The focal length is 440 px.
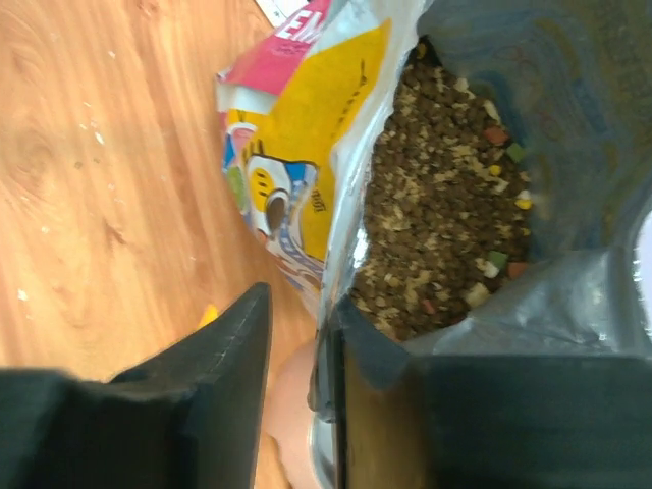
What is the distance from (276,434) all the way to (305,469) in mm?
37

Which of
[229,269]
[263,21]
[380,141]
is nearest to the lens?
[380,141]

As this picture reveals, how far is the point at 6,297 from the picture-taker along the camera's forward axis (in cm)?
28.4

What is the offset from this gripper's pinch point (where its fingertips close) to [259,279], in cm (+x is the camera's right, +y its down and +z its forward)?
(-4.9, 1.4, 23.7)

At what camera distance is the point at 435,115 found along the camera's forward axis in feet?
0.934

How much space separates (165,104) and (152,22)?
71 mm

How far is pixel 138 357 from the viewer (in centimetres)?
32.5

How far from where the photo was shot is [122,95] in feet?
1.113

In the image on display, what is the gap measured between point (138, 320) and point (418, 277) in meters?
0.210

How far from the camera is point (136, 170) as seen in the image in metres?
0.339

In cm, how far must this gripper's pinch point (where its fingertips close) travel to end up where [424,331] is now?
16.7

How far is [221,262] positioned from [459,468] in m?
0.353

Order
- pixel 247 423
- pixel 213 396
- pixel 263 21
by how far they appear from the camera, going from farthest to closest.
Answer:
pixel 263 21 > pixel 247 423 > pixel 213 396

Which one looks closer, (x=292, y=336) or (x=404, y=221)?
(x=404, y=221)

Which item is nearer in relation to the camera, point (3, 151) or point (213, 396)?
point (213, 396)

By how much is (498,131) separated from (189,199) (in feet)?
0.790

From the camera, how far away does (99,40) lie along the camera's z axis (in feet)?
1.094

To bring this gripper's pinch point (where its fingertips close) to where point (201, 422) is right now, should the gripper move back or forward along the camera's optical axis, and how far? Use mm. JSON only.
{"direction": "back", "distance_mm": 84}

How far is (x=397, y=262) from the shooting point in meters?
0.285

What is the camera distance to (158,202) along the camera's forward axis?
0.345 meters

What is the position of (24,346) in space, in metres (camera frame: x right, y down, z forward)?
(-0.203, 0.069, 0.287)

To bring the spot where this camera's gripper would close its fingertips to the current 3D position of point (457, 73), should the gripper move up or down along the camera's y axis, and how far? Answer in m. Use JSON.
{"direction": "up", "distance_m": 0.128}

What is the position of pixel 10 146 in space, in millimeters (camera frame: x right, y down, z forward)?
(-219, -68, 294)

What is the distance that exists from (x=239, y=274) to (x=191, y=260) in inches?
1.74

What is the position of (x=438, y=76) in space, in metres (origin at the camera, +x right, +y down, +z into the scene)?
(0.073, -0.109, 0.284)

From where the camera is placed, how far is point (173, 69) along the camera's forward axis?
36.4 cm

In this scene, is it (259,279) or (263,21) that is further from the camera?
(263,21)
